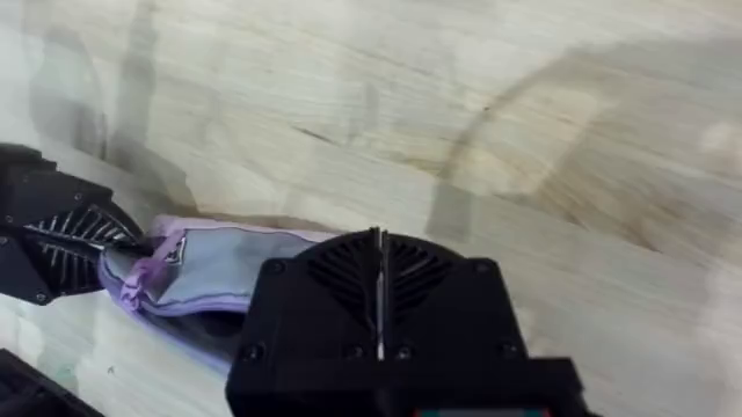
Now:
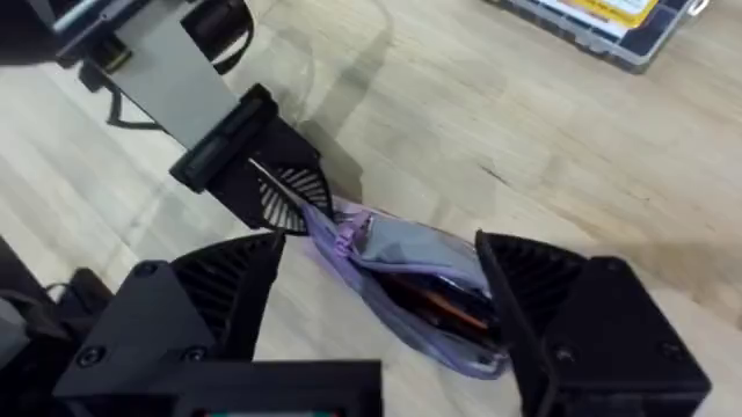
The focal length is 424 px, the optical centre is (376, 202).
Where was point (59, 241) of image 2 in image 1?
out of view
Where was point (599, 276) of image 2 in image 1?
on the gripper
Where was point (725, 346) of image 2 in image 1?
[619, 266]
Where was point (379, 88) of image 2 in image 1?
[164, 68]
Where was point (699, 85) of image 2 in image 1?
out of view
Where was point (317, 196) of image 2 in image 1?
[110, 236]
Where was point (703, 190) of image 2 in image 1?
[548, 74]
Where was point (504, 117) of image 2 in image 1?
[299, 57]
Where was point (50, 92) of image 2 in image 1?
out of view
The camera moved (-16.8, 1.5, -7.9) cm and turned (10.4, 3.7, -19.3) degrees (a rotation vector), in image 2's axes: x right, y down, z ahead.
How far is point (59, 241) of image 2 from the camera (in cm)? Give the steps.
Match in image 1: out of view, so can't triangulate
Depth ~ 56.9 cm
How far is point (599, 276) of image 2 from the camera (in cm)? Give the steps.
Match in image 1: it moves with the camera, so can't triangulate
Depth ~ 13.1 cm
